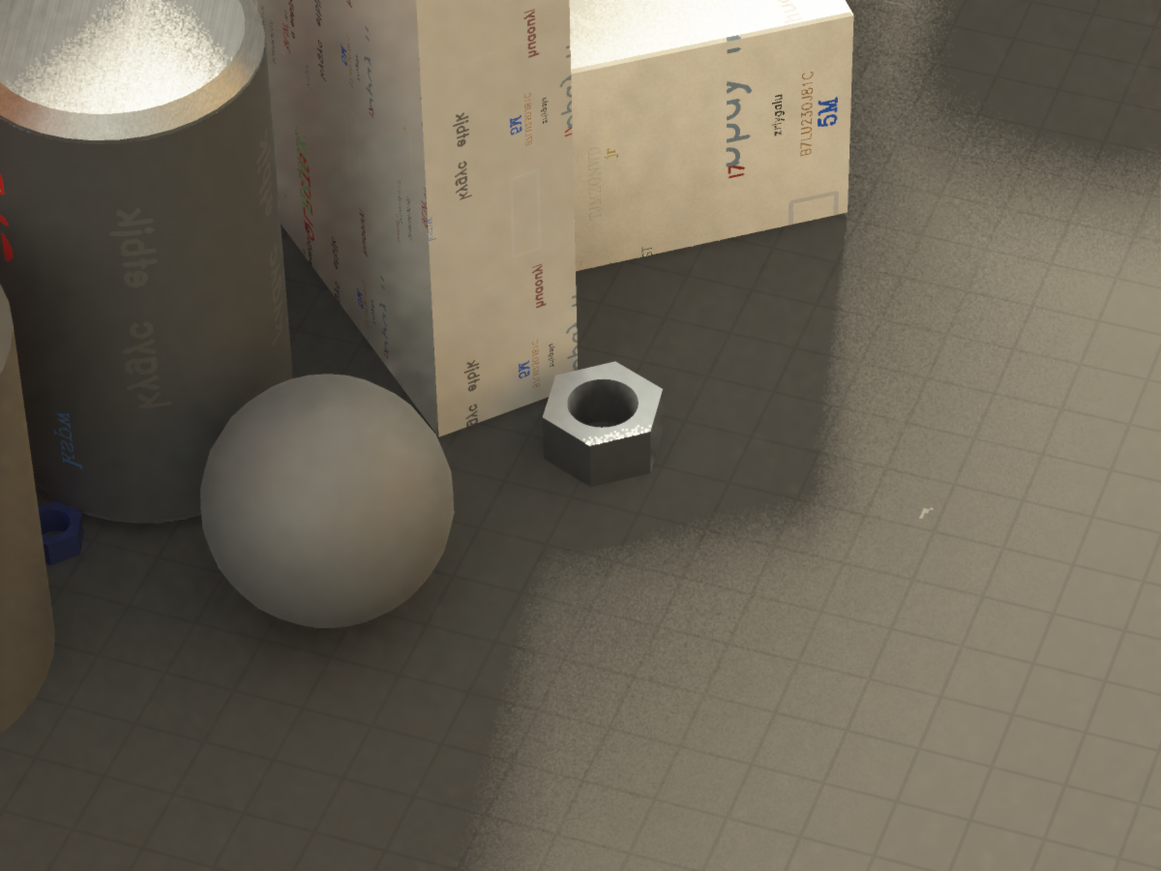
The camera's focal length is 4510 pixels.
**What is the depth value of the nut at (64, 523) (cm)? Leave out the unit.**
104.1

**Depth to pixel (1150, 382), please. Use cm. Leave out the unit.**
107.5

**Along the viewing direction, how far away is the ball at (327, 500) (cm)? Leave out the unit.**
98.1

**How far away does the can at (137, 241) sit from the point where this was shot (cm)? Leave out the unit.**
98.2

**Determine whether pixel (393, 451) is located at a distance greater than 220 cm from the camera. Write 1 for yes and 0 for no.**
0

**Determine whether pixel (693, 230) is located at a distance greater than 270 cm from the camera. Write 1 for yes and 0 for no.**
0

**Determine whether pixel (484, 369) is positioned at a distance of less than 50 cm from the camera. Write 1 for yes and 0 for no.**
0

